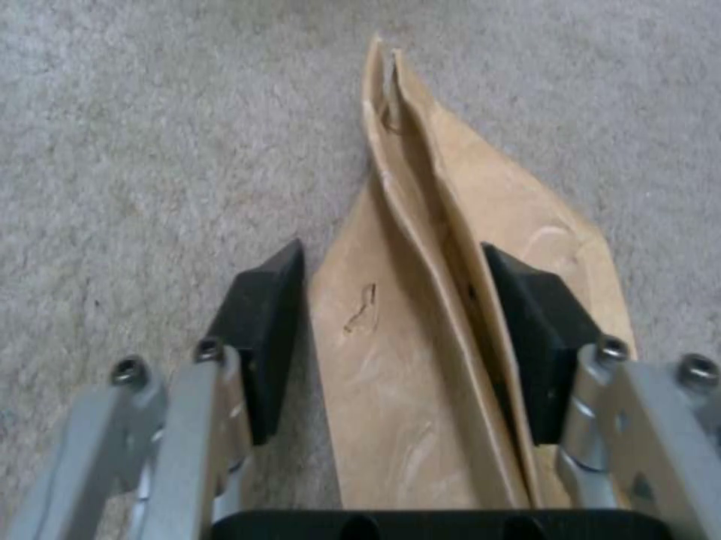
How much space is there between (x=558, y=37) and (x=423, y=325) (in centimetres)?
17.2

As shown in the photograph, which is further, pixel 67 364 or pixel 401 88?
pixel 401 88

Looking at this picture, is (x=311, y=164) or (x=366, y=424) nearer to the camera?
(x=366, y=424)

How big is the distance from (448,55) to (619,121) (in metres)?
0.096

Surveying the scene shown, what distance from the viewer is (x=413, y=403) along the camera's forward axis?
0.115 meters

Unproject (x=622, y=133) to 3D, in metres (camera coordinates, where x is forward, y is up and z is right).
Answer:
(0.190, 0.054, 0.138)

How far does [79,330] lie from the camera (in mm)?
112

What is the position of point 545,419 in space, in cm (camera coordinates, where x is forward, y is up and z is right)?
(9.2, -2.9, 4.7)

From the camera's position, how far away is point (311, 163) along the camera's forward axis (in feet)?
0.483

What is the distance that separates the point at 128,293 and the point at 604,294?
0.170 metres

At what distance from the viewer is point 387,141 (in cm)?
14.0

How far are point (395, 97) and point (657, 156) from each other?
5.86 inches

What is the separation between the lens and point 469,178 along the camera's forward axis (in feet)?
0.471

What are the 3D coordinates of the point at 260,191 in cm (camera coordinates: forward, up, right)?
(13.9, 2.2, -3.8)

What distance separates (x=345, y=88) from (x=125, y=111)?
0.089 m

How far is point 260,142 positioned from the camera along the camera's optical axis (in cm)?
14.6

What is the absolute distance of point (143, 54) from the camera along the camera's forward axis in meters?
0.152

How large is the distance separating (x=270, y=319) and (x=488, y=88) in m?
0.148

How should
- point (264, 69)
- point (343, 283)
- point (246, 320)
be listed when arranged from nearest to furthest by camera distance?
point (246, 320)
point (343, 283)
point (264, 69)

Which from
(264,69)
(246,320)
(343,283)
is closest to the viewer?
(246,320)

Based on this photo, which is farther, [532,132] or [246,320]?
[532,132]

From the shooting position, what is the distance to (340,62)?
0.169 metres

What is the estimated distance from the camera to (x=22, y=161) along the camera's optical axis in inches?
4.99
